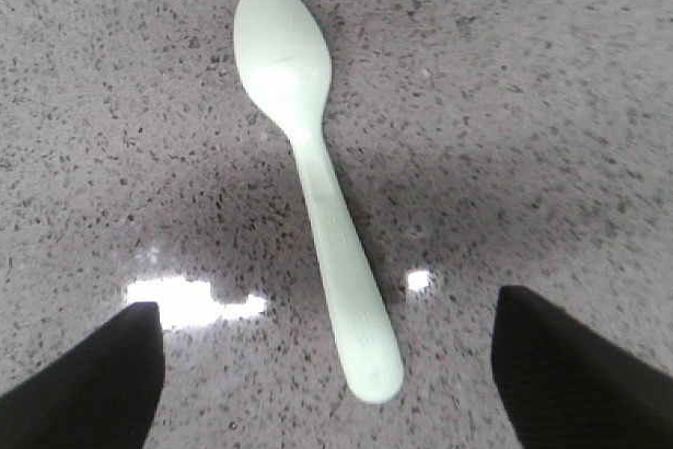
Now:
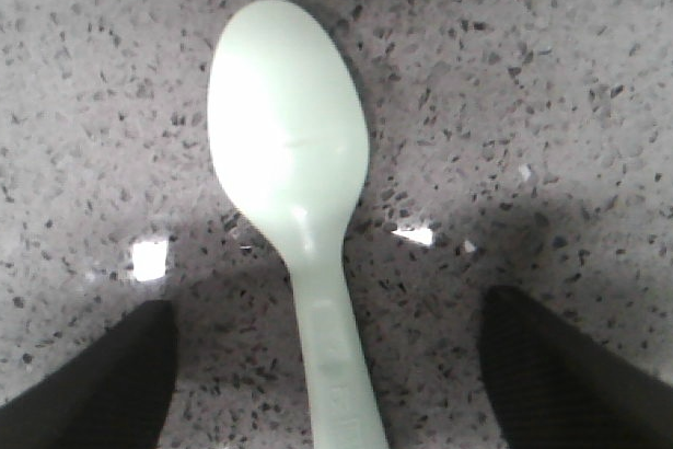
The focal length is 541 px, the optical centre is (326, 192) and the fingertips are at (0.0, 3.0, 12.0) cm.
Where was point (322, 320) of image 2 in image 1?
[313, 170]
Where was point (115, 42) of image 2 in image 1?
[174, 16]
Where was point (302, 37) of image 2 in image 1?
[285, 1]
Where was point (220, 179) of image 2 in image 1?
[244, 88]
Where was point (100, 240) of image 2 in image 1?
[172, 138]
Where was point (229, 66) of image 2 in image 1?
[244, 18]
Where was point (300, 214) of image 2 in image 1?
[293, 104]
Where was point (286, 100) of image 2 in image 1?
[279, 36]
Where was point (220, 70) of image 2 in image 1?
[238, 23]
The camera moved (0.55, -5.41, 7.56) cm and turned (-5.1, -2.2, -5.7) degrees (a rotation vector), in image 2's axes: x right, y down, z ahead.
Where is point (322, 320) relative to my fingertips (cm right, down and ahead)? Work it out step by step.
In image 1: (313, 170)
Lens distortion: small
Without the rotation = (313, 170) rotated by (5.1, 2.2, 5.7) degrees = (338, 121)
Shift in y = 121 − 320 = -199 px
Pixels from centre = 121 − 192 = -71 px
Depth = (focal length × move down − pixels from centre × move ahead) ÷ shift = (541 × (-5.41) − (-71) × 7.56) ÷ (-199) = (-2926.81 − (-536.76)) ÷ (-199) = -2390.05 ÷ (-199) = 12.0 cm
Right of the camera = (x − centre x) × depth ÷ focal length = (322 − 326) × 12.0 ÷ 541 = -0.1 cm
Down from the camera = (y − centre y) × depth ÷ focal length = (320 − 192) × 12.0 ÷ 541 = 2.8 cm
From the fingertips = (right, down, depth) − fingertips = (-0.1, 2.8, 12.0) − (0.0, 3.0, 12.0) = (-0.1, -0.2, 0.0) cm
Between the fingers? yes
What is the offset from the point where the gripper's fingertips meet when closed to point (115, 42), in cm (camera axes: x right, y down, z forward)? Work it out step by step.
In image 1: (174, 16)
Lens distortion: small
Without the rotation = (174, 16) rotated by (5.1, 2.2, 5.7) degrees = (212, -51)
Shift in x = 212 − 115 = 97 px
Pixels from centre = 212 − 326 = -114 px
Depth = (focal length × move right − pixels from centre × move ahead) ÷ shift = (541 × 0.55 − (-114) × 7.56) ÷ 97 = (297.55 − (-861.84)) ÷ 97 = 1159.39 ÷ 97 = 12.0 cm
Right of the camera = (x − centre x) × depth ÷ focal length = (115 − 326) × 12.0 ÷ 541 = -4.7 cm
Down from the camera = (y − centre y) × depth ÷ focal length = (42 − 192) × 12.0 ÷ 541 = -3.3 cm
From the fingertips = (right, down, depth) − fingertips = (-4.7, -3.3, 12.0) − (0.0, 3.0, 12.0) = (-4.7, -6.3, 0.0) cm
Between the fingers? no
